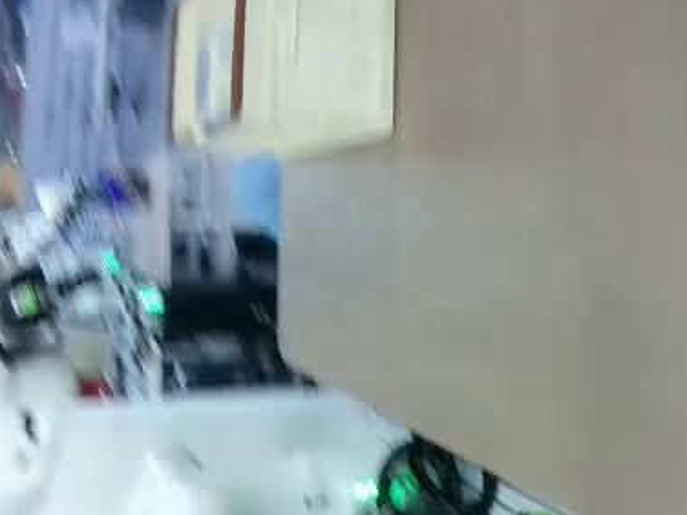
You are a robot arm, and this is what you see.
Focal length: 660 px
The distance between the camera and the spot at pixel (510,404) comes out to 581 millimetres.
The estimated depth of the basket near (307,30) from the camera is 735 millimetres.
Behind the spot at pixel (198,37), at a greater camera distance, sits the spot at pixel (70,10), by 4689 millimetres.
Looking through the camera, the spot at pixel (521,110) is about 582 millimetres away.
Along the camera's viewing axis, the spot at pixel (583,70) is 508 millimetres out.
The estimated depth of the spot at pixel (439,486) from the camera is 845 millimetres.
